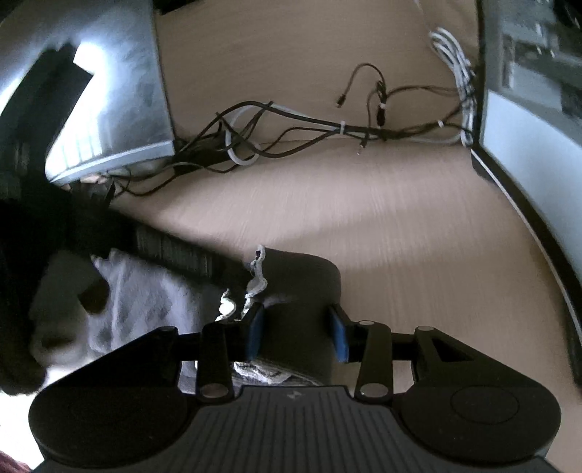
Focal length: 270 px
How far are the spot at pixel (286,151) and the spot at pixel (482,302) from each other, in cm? About 35.6cm
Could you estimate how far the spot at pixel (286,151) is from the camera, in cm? About 42.4cm
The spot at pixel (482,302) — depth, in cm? About 17.9cm
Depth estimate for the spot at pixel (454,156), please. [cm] About 34.2cm
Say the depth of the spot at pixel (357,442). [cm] About 4.0cm
